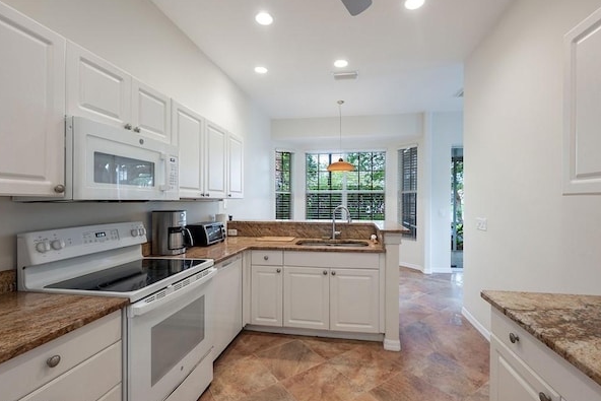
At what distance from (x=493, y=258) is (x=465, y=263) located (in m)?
0.60

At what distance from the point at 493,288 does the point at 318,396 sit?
183 centimetres

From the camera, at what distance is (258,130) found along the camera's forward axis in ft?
16.2

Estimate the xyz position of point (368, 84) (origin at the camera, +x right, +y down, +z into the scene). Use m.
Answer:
(0.95, -1.61, 3.85)

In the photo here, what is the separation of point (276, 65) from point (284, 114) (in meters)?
1.94

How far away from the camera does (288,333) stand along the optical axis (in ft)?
9.01

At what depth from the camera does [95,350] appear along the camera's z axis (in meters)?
1.14

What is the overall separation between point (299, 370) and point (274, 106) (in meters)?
4.00

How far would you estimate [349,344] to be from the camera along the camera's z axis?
253cm

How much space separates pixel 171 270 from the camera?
1.77m

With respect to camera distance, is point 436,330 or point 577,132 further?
point 436,330

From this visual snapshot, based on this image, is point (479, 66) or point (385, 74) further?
point (385, 74)

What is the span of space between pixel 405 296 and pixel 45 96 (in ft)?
13.2

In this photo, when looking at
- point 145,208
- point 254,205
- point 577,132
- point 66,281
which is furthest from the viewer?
point 254,205

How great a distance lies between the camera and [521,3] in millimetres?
2110

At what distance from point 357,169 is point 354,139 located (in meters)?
0.83

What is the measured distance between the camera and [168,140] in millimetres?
2061

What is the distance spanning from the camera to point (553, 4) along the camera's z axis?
180 cm

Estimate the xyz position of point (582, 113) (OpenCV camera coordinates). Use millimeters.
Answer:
(1032, -320, 984)

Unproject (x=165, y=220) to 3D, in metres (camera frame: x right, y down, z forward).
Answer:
(-1.07, 0.16, 2.26)

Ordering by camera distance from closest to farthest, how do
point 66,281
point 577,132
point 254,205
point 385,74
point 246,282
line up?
point 577,132 < point 66,281 < point 246,282 < point 385,74 < point 254,205

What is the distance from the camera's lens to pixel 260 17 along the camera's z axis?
96.7 inches
